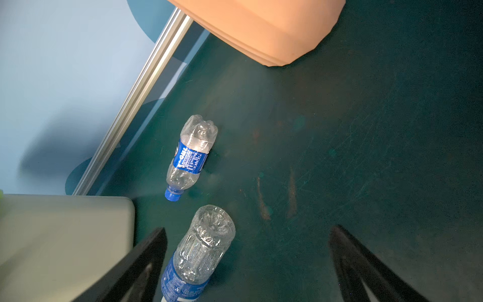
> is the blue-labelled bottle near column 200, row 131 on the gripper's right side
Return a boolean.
false
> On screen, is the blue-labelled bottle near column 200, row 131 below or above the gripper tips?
above
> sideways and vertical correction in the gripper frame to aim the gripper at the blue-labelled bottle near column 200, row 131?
6.7cm to the left, 3.0cm down
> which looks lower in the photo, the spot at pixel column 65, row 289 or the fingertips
the spot at pixel column 65, row 289
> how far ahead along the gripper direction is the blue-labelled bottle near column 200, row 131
~19.7cm
